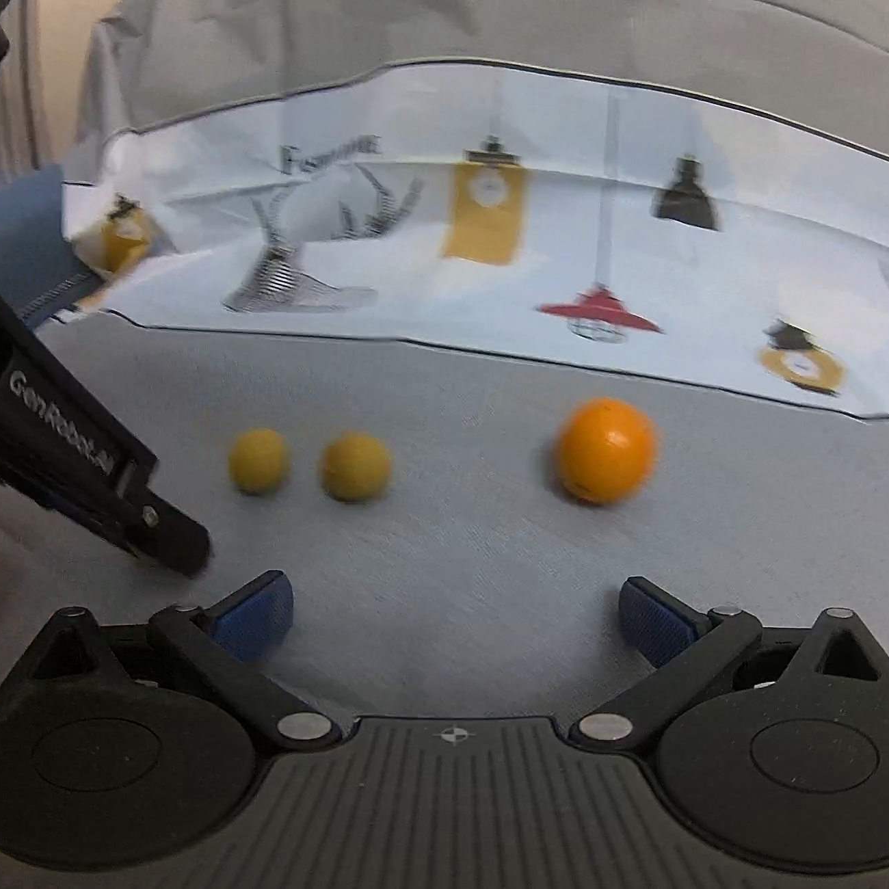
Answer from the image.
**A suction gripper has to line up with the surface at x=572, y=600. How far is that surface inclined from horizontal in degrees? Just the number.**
0

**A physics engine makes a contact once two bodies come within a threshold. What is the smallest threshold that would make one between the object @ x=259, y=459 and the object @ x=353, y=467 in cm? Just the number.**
2.0

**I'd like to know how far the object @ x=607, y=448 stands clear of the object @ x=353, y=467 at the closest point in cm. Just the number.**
6.3

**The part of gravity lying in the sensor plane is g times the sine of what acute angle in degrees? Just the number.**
51

